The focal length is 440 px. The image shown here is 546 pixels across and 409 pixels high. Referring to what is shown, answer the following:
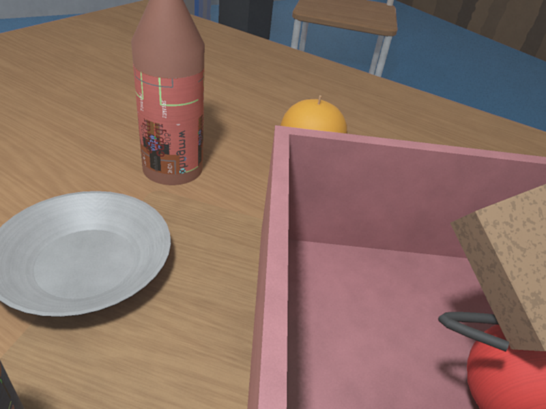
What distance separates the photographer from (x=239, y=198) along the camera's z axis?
48.1cm

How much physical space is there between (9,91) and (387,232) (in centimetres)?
53.5

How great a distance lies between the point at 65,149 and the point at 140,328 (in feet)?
0.895

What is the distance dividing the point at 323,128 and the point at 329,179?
12.6cm

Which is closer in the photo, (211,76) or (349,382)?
(349,382)

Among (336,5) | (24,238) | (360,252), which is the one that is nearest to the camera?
(24,238)

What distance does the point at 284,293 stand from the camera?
0.232 meters

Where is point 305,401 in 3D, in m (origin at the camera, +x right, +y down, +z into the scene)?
(0.023, 0.138, 0.309)

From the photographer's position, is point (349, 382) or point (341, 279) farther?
point (341, 279)

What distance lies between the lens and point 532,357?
27.1cm

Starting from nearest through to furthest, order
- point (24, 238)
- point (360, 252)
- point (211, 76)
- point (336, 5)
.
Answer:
point (24, 238), point (360, 252), point (211, 76), point (336, 5)

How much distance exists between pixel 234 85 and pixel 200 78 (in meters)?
0.275

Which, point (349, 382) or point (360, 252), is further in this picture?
point (360, 252)

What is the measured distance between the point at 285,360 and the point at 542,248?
170 mm

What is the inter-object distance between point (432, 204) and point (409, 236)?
1.68 inches

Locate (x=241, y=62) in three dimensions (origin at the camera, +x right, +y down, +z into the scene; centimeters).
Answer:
(-5.4, -24.9, 77.5)

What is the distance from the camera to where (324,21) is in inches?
71.39

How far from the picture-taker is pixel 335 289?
15.43 inches

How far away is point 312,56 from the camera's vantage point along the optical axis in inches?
32.84

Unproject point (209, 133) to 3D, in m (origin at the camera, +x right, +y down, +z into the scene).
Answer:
(-0.083, -0.093, 0.579)

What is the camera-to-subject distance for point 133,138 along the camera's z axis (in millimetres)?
550

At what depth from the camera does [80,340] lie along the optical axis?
1.080ft

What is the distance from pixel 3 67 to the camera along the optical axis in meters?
0.656
